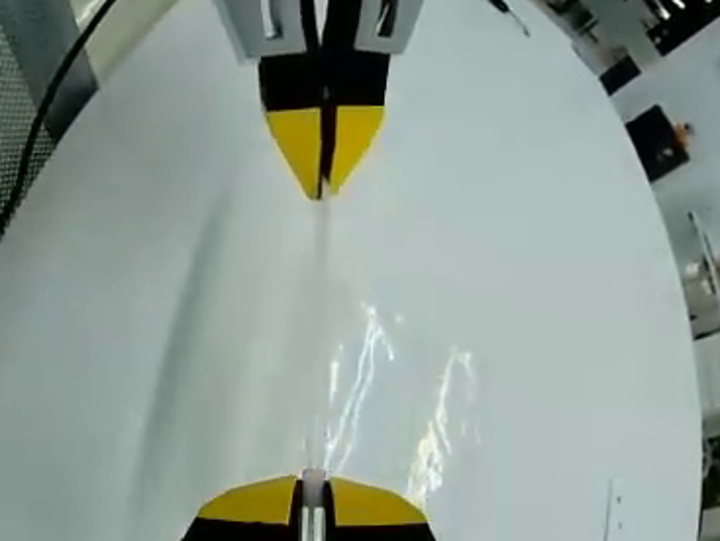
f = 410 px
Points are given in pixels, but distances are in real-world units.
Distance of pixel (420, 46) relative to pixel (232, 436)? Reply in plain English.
Between pixel (232, 436) and pixel (420, 46), the distance is 49.3 centimetres.
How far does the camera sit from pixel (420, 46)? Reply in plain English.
As far as I can tell, pixel (420, 46) is 47.6 centimetres from the camera.
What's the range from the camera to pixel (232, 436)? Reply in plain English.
Seen from the camera, pixel (232, 436) lies at a depth of 19.0 centimetres.
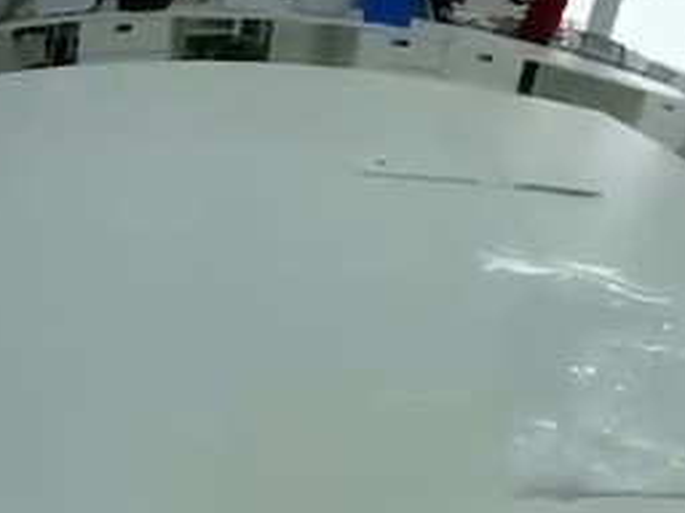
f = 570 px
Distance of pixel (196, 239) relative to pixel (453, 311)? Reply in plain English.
Between pixel (453, 311) and pixel (196, 239), the distance is 18.6 centimetres.
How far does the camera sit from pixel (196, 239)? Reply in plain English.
As far as I can tell, pixel (196, 239) is 39.5 centimetres from the camera.
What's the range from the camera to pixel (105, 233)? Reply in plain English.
Seen from the camera, pixel (105, 233) lies at a depth of 39.4 centimetres.
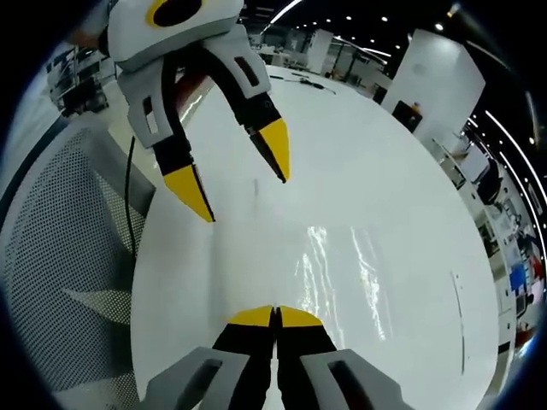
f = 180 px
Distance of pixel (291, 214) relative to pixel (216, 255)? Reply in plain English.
Between pixel (216, 255) and pixel (291, 214), the distance is 11.1 centimetres.
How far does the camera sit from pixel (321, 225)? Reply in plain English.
As far as I can tell, pixel (321, 225) is 24.3 centimetres from the camera.
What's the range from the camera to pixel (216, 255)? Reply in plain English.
Seen from the camera, pixel (216, 255) lies at a depth of 18.9 centimetres.
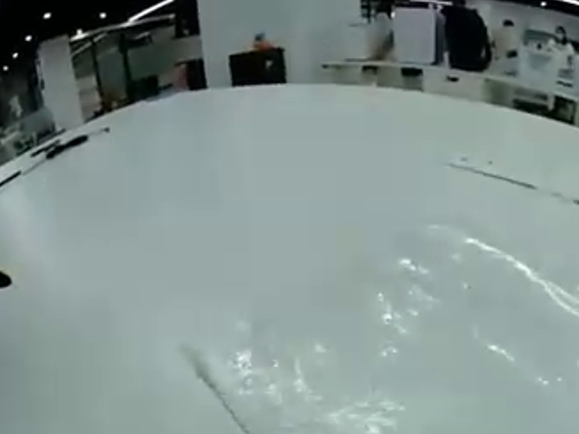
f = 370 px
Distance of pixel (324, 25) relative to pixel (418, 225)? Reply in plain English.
Between pixel (418, 225) and pixel (324, 25), the distance is 265.1 centimetres.
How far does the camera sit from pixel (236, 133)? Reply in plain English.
As far as I can tell, pixel (236, 133) is 68.5 centimetres from the camera.
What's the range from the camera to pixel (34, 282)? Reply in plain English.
Seen from the camera, pixel (34, 282) lies at a depth of 31.1 centimetres.
